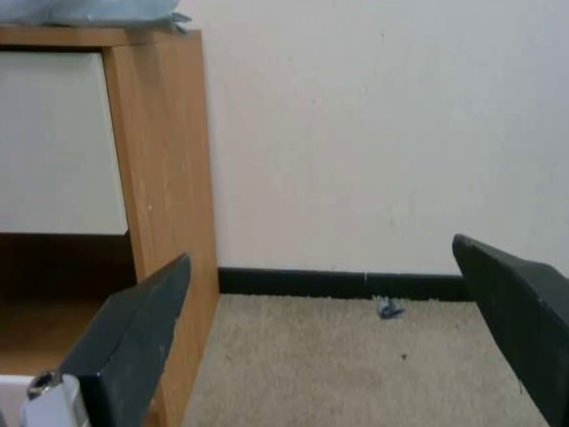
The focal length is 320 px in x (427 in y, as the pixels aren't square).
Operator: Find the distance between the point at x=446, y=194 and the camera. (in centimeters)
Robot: 73.9 centimeters
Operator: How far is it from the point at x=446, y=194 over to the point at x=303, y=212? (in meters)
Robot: 0.334 meters
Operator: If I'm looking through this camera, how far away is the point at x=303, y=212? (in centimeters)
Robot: 76.5 centimeters
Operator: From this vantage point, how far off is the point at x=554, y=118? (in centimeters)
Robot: 67.5 centimeters
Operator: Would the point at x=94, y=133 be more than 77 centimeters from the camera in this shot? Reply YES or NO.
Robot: NO
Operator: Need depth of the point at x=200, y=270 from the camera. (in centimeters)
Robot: 64.8 centimeters
